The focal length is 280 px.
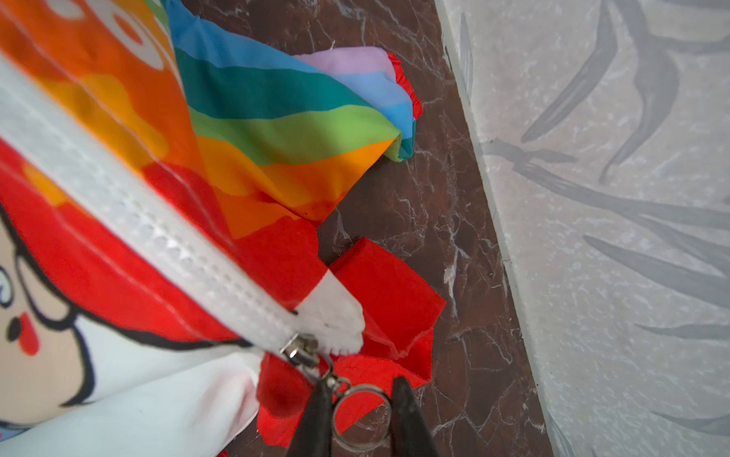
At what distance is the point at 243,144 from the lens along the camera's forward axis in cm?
18.4

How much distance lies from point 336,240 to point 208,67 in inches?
6.61

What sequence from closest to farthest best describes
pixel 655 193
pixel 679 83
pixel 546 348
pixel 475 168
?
pixel 679 83 → pixel 655 193 → pixel 475 168 → pixel 546 348

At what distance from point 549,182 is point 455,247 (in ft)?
0.458

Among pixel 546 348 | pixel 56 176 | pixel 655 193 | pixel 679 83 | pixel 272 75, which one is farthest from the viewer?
pixel 546 348

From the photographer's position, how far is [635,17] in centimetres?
25.0

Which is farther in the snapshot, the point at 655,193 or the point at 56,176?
the point at 655,193

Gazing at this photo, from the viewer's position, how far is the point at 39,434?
9.8 cm

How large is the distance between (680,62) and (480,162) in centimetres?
19.1

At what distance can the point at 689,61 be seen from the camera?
0.779 feet

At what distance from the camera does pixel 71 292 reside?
0.076 metres

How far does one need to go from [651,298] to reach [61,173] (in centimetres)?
48.1

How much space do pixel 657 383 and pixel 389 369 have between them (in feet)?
1.369

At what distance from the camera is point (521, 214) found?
40.6 cm

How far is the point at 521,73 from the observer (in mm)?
336

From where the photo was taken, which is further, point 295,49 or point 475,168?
point 475,168

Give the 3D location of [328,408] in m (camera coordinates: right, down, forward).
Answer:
(-0.010, 0.047, 0.077)

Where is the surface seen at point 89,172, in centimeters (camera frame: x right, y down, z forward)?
(-6.7, -1.3, 6.6)

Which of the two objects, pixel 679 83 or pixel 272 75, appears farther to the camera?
pixel 679 83

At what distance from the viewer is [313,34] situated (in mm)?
267

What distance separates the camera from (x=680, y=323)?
31.1 cm

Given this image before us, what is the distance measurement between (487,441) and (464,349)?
147 millimetres

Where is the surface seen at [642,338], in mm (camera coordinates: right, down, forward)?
(337, 125, 345)
